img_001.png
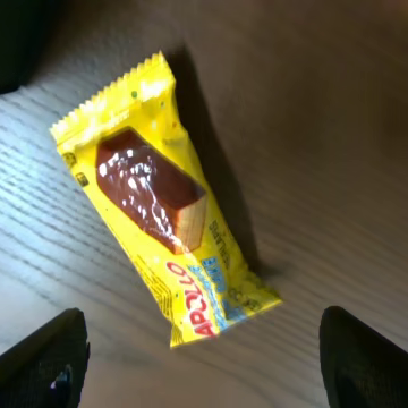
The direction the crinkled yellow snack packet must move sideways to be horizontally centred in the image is right.
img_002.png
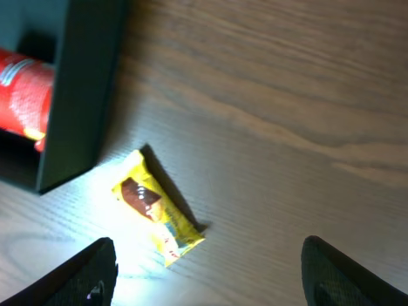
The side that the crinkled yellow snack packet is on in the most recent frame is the left.
